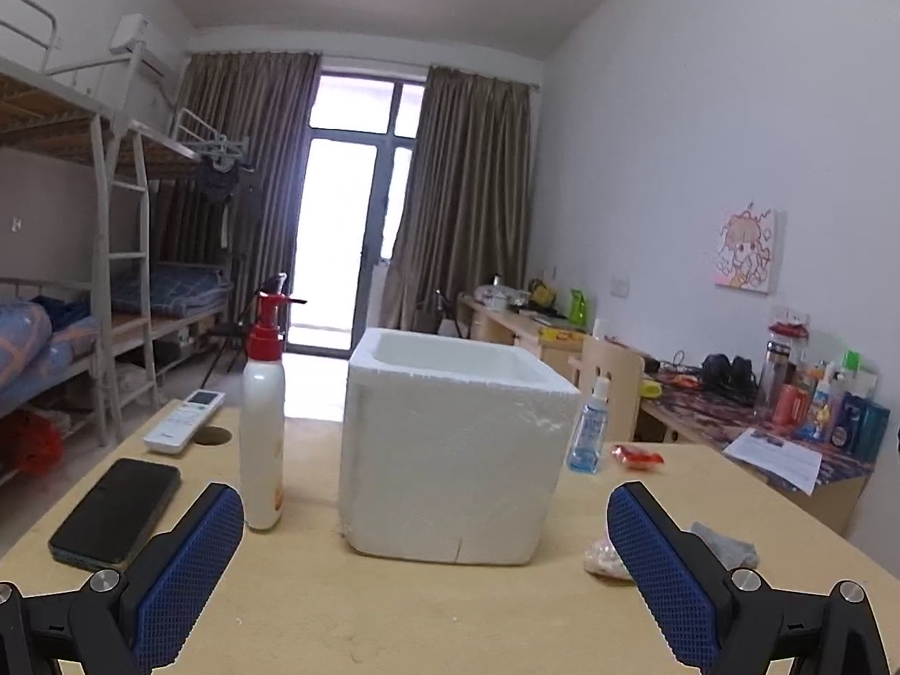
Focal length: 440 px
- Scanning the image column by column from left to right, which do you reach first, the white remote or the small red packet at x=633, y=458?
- the white remote
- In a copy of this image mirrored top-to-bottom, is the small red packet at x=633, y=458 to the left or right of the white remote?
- right
